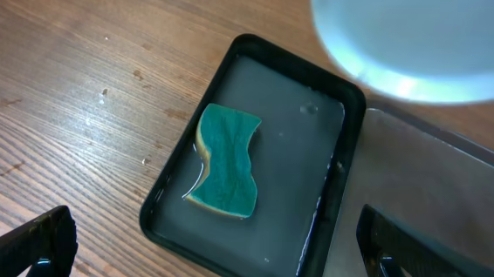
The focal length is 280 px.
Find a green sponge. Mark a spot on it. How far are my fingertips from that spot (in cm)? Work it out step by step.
Where the fingertips would meet: at (213, 221), depth ≈ 9.5 cm
Green sponge: at (222, 192), depth ≈ 29.4 cm
Ahead = object depth − fingertip depth = 29.4 − 9.5 = 19.9 cm
Right of the fingertips ≈ 0.7 cm
Down from the fingertips ≈ 4.1 cm
Distance = √(ahead² + right² + down²) = √(19.9² + 0.7² + 4.1²) = 20.3 cm
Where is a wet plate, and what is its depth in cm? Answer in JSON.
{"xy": [308, 105], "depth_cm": 38.1}
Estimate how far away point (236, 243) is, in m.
0.30
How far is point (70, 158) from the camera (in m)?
0.31
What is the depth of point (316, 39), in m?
0.43
